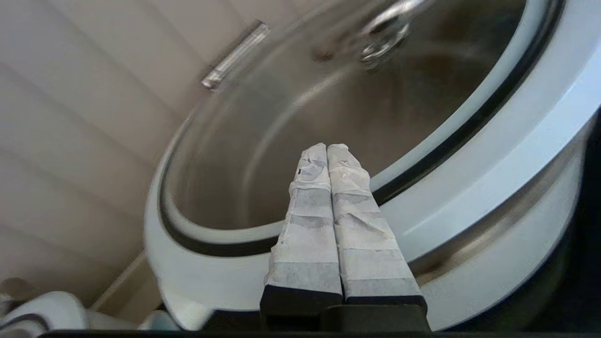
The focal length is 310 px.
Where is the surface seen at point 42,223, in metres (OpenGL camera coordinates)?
(-0.313, -0.061, -0.364)

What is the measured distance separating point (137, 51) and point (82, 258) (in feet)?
0.93

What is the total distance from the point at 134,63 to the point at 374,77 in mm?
284

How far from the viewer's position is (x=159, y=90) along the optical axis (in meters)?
0.39

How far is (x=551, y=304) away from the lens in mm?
188

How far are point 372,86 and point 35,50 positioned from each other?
358mm

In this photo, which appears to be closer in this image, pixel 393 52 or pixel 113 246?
pixel 393 52

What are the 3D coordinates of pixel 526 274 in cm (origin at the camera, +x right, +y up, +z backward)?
(14.5, -6.5, -19.5)

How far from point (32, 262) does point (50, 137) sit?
6.39 inches

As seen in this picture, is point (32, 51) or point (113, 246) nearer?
point (32, 51)

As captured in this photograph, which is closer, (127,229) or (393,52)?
(393,52)

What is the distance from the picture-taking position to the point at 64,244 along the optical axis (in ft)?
1.27

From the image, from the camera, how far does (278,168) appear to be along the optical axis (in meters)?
0.37

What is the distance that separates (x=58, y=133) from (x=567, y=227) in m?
0.48

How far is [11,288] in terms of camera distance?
349 millimetres

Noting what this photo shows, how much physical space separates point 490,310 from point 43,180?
1.502 feet

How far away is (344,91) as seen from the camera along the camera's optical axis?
0.37 meters

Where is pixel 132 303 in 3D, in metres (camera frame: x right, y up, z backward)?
(-0.240, -0.184, -0.428)

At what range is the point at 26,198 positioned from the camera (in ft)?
1.14

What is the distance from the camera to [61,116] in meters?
0.34

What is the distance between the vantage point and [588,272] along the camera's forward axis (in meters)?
0.19
